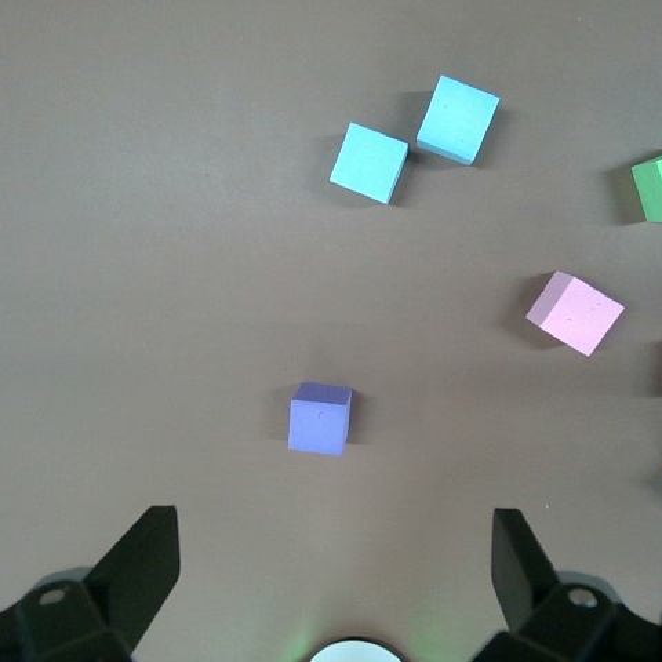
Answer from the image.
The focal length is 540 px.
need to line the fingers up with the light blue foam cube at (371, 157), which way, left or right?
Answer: right
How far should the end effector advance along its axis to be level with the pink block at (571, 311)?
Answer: approximately 14.6 inches
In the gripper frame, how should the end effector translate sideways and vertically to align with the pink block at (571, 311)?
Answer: 8.3 inches to the right and 2.2 inches up
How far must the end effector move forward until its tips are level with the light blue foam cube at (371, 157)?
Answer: approximately 14.6 inches
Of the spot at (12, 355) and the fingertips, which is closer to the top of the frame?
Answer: the spot at (12, 355)
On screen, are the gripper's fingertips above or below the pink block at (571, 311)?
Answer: below
